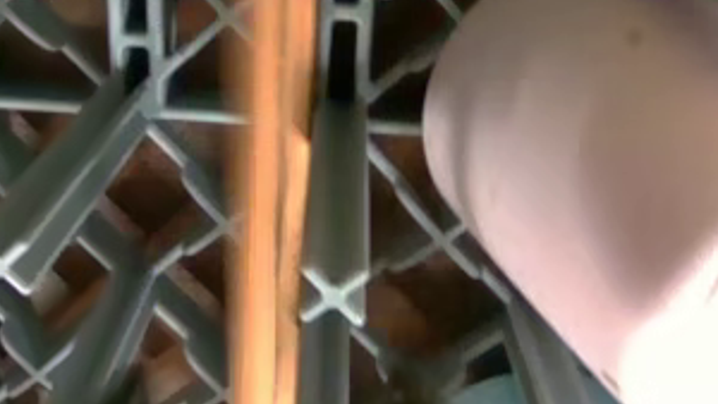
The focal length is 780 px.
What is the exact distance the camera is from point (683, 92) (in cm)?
11.3

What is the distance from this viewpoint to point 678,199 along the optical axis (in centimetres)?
10.4

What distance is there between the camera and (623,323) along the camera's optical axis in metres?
0.109

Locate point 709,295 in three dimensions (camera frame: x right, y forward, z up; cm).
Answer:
(4.3, 10.2, -1.1)

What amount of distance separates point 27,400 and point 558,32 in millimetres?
191

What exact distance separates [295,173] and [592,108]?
3.17 inches

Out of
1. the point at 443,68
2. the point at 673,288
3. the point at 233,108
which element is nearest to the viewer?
the point at 673,288

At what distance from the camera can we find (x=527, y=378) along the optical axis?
0.633 ft

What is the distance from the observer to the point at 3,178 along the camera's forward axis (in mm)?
195

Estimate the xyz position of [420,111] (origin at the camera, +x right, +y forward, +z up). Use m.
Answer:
(0.014, 0.192, 0.022)

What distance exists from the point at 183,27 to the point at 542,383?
11.9 centimetres

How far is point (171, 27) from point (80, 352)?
0.262 ft

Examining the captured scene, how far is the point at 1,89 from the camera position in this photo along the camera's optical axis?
18.8 cm

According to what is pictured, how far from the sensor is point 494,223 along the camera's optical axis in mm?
141

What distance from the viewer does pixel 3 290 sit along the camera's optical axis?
21.8 centimetres

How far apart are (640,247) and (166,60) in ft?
0.389

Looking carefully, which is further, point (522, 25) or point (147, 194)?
point (147, 194)

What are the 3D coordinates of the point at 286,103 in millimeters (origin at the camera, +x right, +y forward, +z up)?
(-17, 178, 23)

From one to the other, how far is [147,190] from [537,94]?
11.6cm

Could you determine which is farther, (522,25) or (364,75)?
(364,75)

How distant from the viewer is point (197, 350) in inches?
8.55

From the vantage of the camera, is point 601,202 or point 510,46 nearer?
point 601,202

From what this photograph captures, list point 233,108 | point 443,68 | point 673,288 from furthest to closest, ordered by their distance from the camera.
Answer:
point 233,108 → point 443,68 → point 673,288
